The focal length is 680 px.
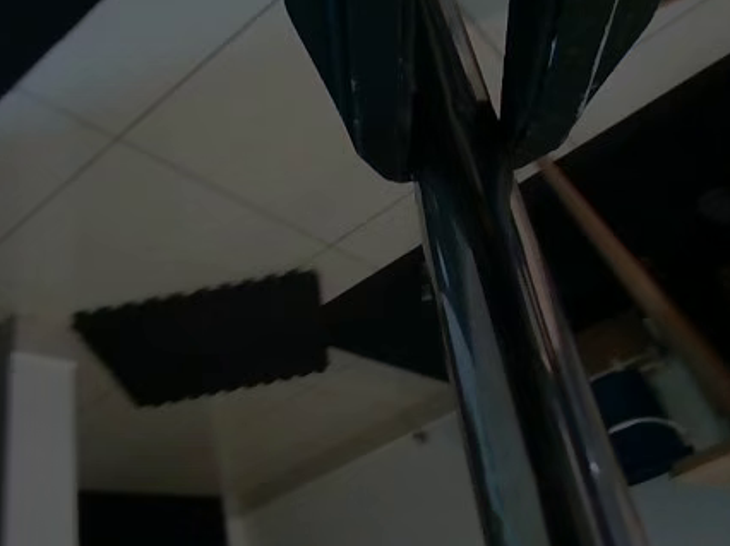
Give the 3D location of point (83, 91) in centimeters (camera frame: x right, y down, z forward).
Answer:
(-37.6, -24.3, 91.0)

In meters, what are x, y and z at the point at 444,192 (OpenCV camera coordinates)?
(0.011, -0.011, 0.095)

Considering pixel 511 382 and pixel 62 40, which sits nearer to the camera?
pixel 511 382

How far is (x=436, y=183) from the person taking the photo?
9.7 cm

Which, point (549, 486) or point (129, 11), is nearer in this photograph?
point (549, 486)

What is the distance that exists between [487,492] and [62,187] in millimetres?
1082

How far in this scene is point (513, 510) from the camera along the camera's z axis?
0.081 metres

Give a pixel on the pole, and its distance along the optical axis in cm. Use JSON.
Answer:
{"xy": [523, 442], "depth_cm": 8.2}

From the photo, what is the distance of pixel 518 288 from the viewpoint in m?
0.087

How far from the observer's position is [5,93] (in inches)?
34.70

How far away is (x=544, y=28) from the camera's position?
0.243ft

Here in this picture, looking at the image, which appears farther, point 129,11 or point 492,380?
point 129,11

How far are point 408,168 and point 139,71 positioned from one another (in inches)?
35.22

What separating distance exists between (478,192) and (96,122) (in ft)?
3.177

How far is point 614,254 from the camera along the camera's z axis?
1147 mm

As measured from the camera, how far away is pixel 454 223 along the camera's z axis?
93 mm

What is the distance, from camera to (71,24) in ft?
2.708

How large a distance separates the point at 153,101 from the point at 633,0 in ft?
3.156
